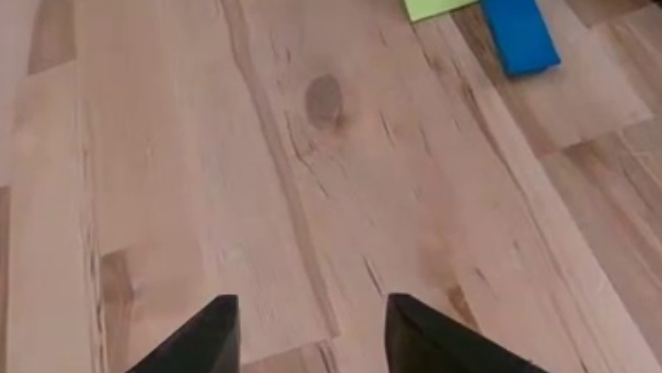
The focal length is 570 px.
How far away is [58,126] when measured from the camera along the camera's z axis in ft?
0.889

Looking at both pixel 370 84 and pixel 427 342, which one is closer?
pixel 427 342

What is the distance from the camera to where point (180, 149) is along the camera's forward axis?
0.821 feet

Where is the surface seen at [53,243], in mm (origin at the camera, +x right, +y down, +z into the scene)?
(-122, 25, 235)

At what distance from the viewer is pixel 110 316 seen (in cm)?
21.2

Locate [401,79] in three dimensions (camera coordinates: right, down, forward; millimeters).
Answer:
(29, -45, 250)

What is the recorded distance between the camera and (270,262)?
21.4 centimetres

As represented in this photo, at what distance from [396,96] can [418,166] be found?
0.036 metres

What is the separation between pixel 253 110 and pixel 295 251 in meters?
0.074

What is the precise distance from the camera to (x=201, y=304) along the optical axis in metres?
0.209

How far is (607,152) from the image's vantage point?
216 millimetres

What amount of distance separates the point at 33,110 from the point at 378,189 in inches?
7.31

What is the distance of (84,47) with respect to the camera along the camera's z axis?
0.299m

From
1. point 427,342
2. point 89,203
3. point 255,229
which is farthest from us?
point 89,203

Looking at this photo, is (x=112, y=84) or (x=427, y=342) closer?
(x=427, y=342)

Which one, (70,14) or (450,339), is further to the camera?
(70,14)

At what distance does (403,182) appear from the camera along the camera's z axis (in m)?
0.223

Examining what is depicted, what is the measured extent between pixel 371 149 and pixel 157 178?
0.306 feet

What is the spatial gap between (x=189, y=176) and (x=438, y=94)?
0.110 m

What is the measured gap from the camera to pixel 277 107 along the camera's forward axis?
0.253 meters

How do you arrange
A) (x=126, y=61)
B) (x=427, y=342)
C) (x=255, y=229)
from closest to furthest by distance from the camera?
(x=427, y=342) → (x=255, y=229) → (x=126, y=61)

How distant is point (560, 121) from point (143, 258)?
0.170 metres

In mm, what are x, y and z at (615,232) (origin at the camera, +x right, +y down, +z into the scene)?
(94, 16, 200)
